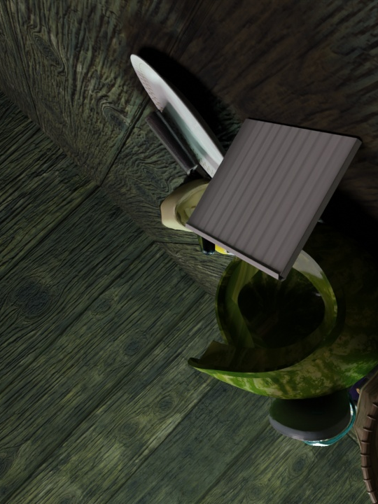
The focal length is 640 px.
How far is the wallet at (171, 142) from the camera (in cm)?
96.7
